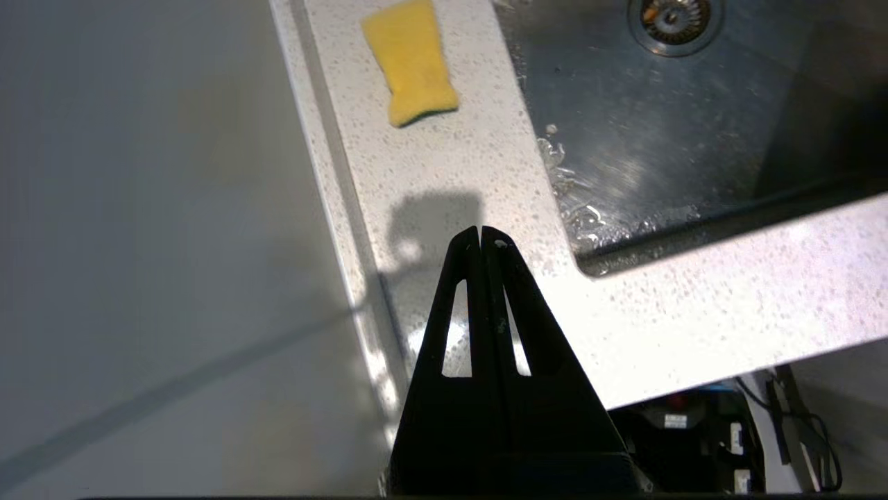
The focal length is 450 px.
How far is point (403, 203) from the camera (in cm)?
36.6
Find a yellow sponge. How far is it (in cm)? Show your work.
Pixel: (402, 35)
Edges: (382, 69), (441, 52)
Size in the image = sqrt((441 - 382)**2 + (69 - 52)**2) = 61 px
Physical size ~ 4.9 cm
Depth = focal length * physical size / size in the image = 450 * 4.9 / 61 = 36.1 cm
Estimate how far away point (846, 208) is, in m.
0.333
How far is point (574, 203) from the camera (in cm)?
57.2
